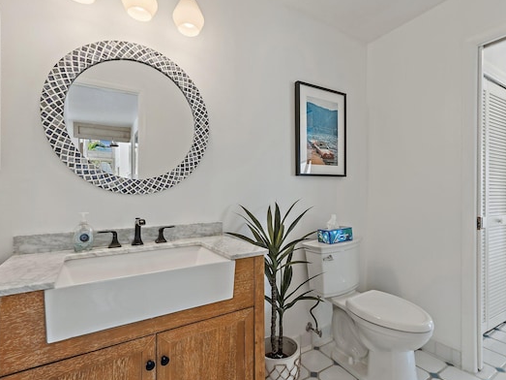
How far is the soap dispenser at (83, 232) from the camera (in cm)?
122.9
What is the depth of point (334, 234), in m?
1.890
